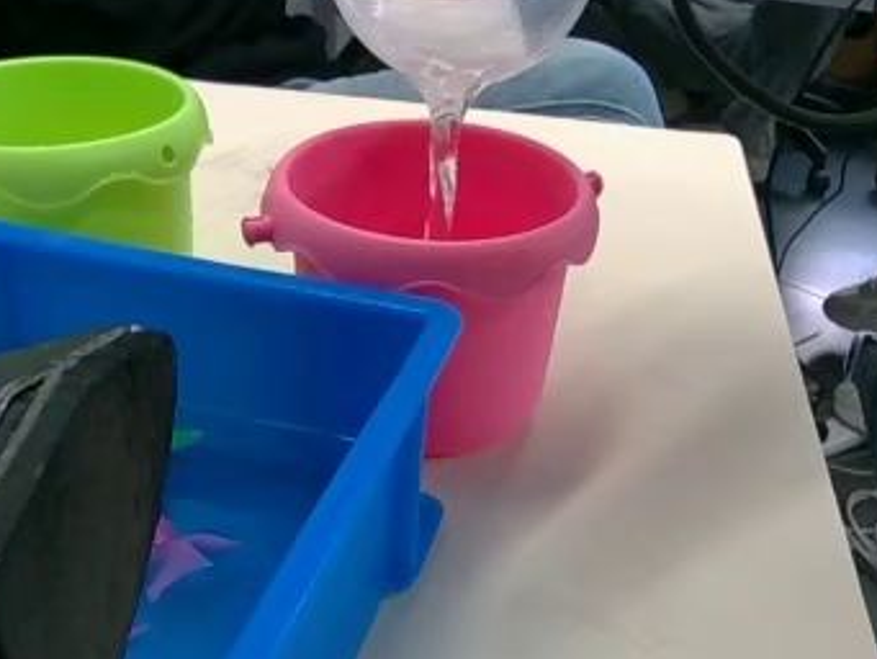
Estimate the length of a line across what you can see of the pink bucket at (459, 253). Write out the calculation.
Real size: about 11.6 cm
Edges: (352, 126), (549, 360)
Apparent size = sqrt((549 - 352)^2 + (360 - 126)^2) = 306 px
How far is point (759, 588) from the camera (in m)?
0.319
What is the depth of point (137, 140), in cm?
35.5
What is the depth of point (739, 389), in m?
0.409
